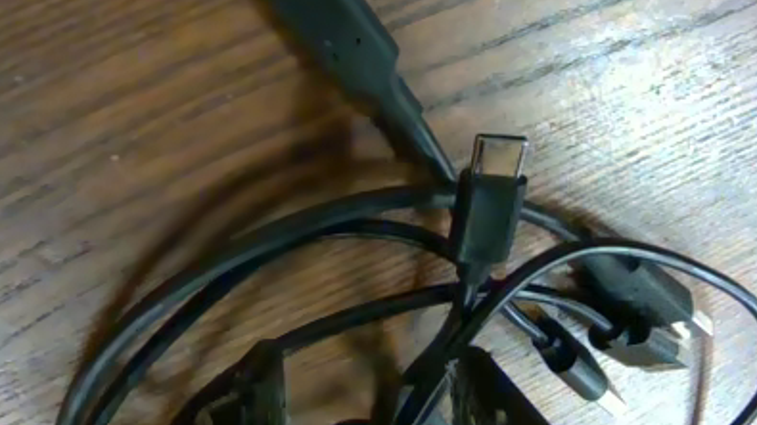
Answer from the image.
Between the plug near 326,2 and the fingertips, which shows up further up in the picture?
The plug near 326,2
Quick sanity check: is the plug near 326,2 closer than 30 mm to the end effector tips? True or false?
False
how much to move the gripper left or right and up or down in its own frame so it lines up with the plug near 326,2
Left by 8 mm, then up by 50 mm
